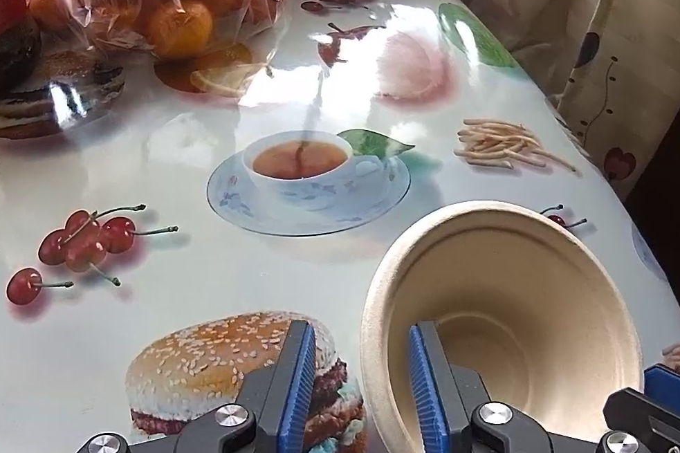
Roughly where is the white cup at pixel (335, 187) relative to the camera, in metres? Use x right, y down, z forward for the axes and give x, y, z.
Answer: [-0.012, -0.020, 0.222]
